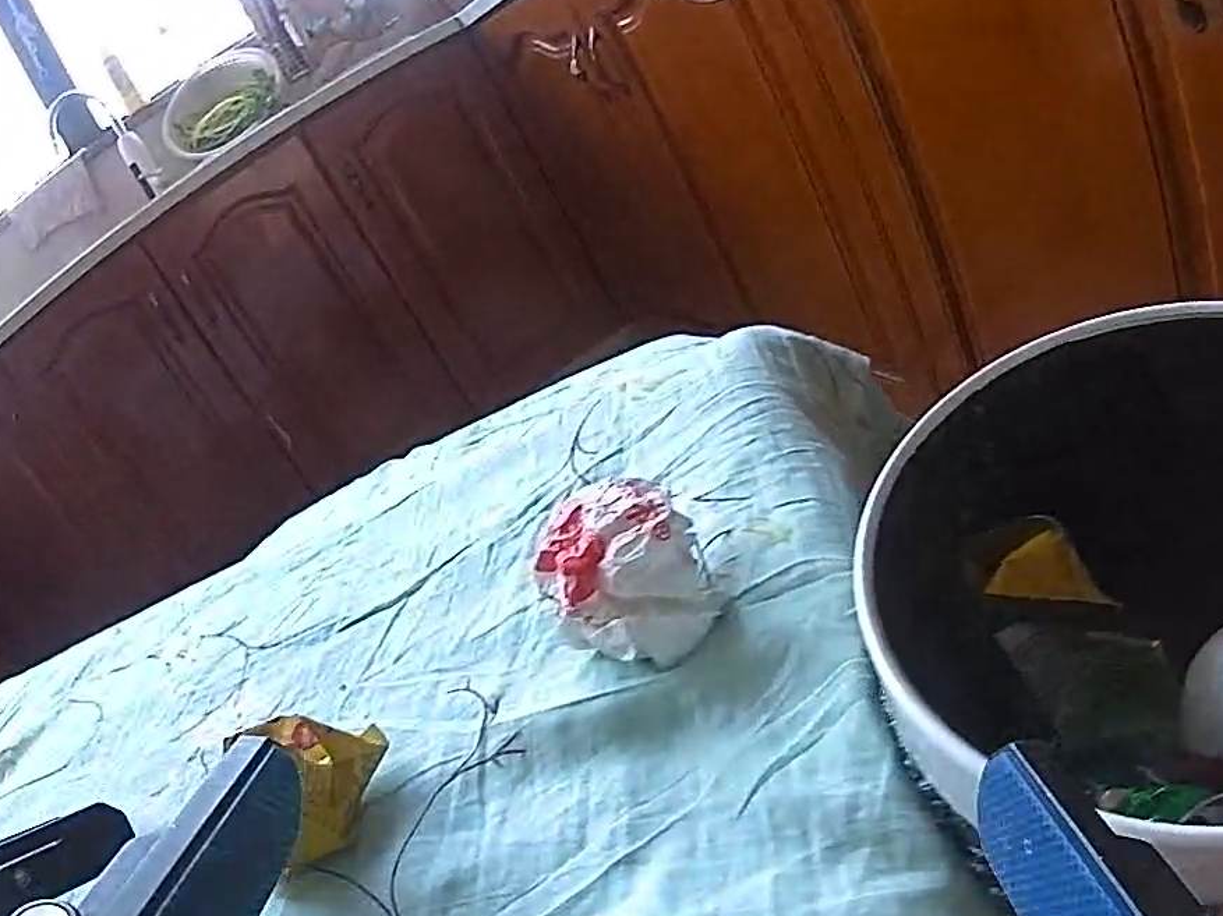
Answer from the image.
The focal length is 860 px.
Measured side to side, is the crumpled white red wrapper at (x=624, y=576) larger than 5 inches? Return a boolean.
false
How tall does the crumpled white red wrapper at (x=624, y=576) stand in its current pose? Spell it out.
two inches
